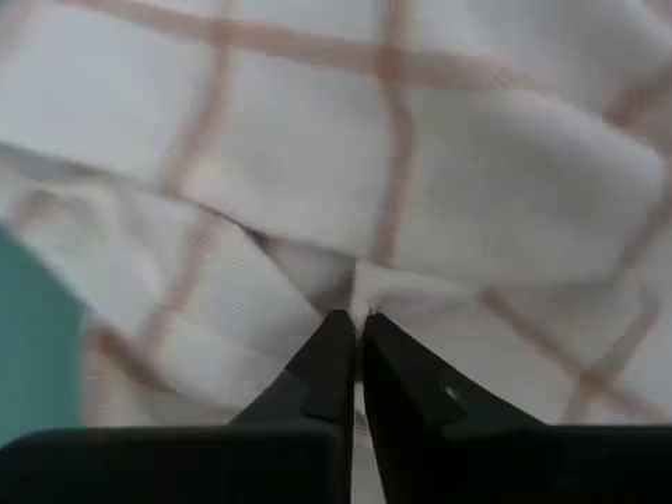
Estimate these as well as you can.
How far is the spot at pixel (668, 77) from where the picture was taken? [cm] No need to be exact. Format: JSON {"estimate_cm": 12}
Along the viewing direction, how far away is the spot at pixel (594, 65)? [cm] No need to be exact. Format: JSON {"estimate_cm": 12}
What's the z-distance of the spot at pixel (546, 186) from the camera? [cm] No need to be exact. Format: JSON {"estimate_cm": 12}
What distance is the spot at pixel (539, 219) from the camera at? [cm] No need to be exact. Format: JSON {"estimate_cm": 12}
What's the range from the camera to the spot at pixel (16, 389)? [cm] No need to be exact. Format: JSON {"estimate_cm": 12}
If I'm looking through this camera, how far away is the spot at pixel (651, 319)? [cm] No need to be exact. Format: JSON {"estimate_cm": 13}
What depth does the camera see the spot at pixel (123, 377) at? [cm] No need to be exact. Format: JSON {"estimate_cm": 11}
